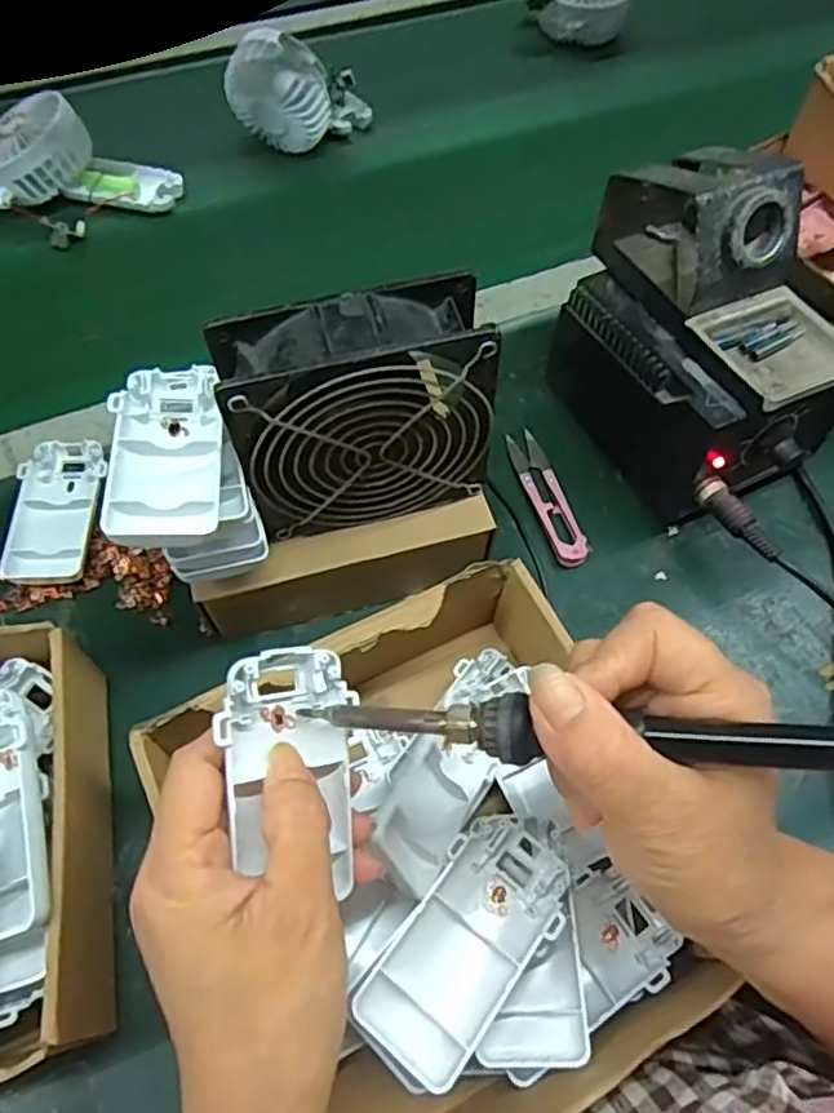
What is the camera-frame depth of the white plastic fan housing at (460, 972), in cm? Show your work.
Edges: (546, 828), (384, 1064)
True span across the view ≈ 11.3 cm
Span in pixels = √((546 - 384)² + (1064 - 828)²) = 286 px
Focal length ≈ 730 px
Depth = focal length × true span / span in pixels = 730 × 11.3 / 286 = 28.8 cm
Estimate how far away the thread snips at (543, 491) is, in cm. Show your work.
Edges: (511, 435), (574, 568)
True span across the view ≈ 9.3 cm
Span in pixels = √((574 - 511)² + (568 - 435)²) = 147 px
Depth = focal length × true span / span in pixels = 730 × 9.3 / 147 = 46.2 cm
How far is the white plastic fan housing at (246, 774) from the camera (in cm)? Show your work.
Edges: (266, 650), (262, 874)
True span across the view ≈ 8.1 cm
Span in pixels = √((266 - 262)² + (874 - 650)²) = 224 px
Depth = focal length × true span / span in pixels = 730 × 8.1 / 224 = 26.4 cm
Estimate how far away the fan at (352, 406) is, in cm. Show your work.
Edges: (221, 409), (501, 346)
True span across the view ≈ 13.7 cm
Span in pixels = √((501 - 221)² + (409 - 346)²) = 287 px
Depth = focal length × true span / span in pixels = 730 × 13.7 / 287 = 34.8 cm
